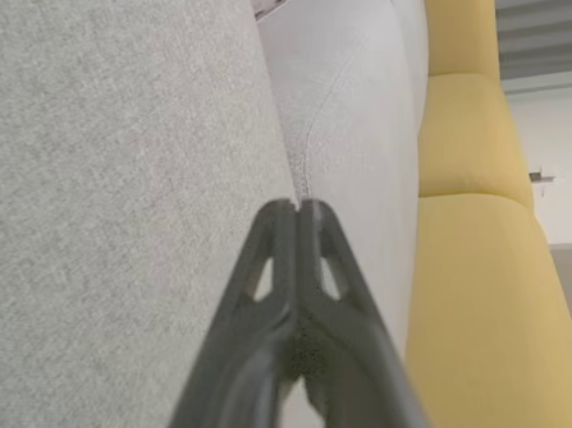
- I need the depth offset of the spot at [460, 70] relative to the spot at [117, 194], please. Use centimetres.
- 259.5 cm.
- Need depth of the spot at [470, 418] from the camera. Use centimetres.
- 103.0 cm.
- how far apart the spot at [544, 178] and the spot at [486, 132]
Use centimetres.
- 47.0 cm.
- How far from the camera would you say the spot at [486, 132] is in centimetres?
- 212.8 cm.
- Which is closer to the camera if you compare the spot at [60, 230] and the spot at [200, 100]?
- The spot at [60, 230].
- Estimate the camera's range to the spot at [544, 178]. Use centimetres.
- 243.8 cm.
- Distance, the spot at [460, 70] to the spot at [200, 100] in centimetres?
- 272.6 cm.
